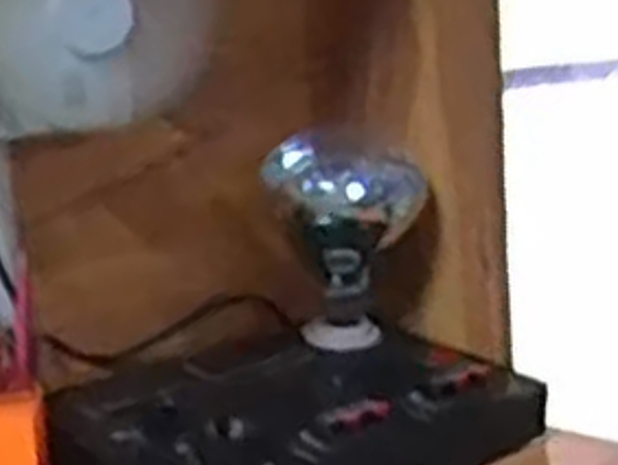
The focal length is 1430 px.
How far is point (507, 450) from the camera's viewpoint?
1.038 m

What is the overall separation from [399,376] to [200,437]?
257mm

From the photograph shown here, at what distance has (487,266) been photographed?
1.058m

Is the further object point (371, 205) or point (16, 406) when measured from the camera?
point (371, 205)

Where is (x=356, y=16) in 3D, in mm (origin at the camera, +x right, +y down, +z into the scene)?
(36, -166, 1104)

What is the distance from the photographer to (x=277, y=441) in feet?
2.862

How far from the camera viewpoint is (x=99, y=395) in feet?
3.178

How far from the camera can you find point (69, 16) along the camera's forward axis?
2.539 ft

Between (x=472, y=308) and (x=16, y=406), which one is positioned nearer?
(x=16, y=406)

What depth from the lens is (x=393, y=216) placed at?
1049 millimetres

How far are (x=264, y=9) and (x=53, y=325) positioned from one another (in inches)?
12.21

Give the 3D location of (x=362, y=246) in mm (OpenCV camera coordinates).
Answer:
(39, 10, 1043)

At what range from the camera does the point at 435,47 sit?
106.3cm

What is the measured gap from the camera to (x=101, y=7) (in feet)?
2.518

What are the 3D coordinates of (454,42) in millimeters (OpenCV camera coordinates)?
(107, -139, 1052)

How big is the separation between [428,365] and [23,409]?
1.112ft

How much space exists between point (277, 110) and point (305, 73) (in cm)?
4.2

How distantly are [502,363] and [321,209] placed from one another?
7.10 inches

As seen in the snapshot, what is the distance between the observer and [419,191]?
1061 mm

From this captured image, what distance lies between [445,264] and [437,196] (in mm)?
52
